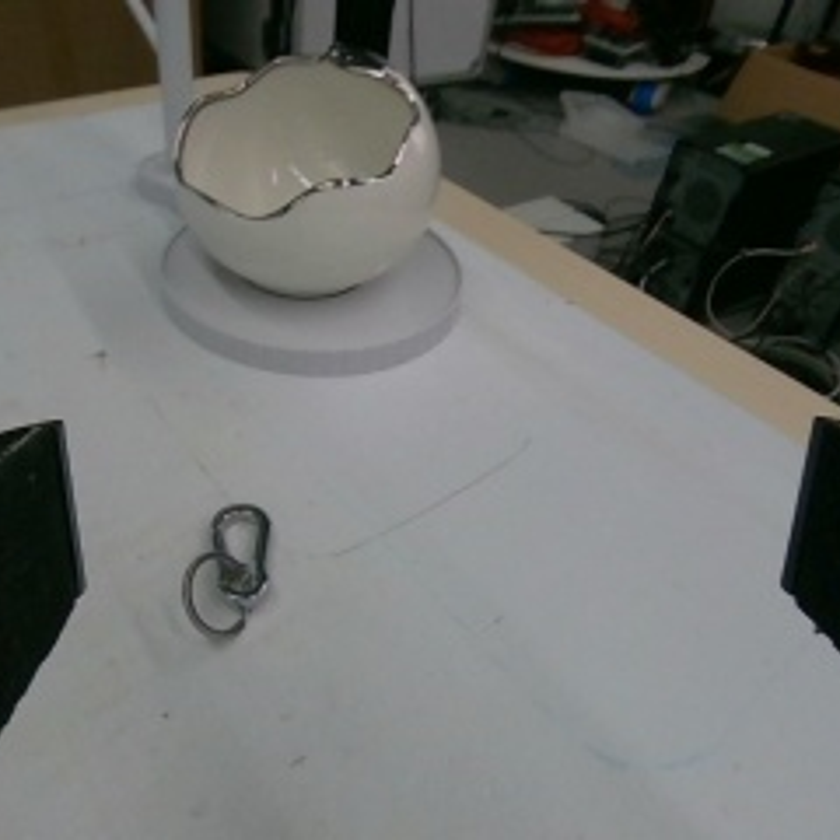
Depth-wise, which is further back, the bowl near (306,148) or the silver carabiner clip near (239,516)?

The bowl

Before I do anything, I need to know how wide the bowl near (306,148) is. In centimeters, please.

12.5 centimeters

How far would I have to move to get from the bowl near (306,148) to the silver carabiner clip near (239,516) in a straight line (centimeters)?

22.7 centimeters

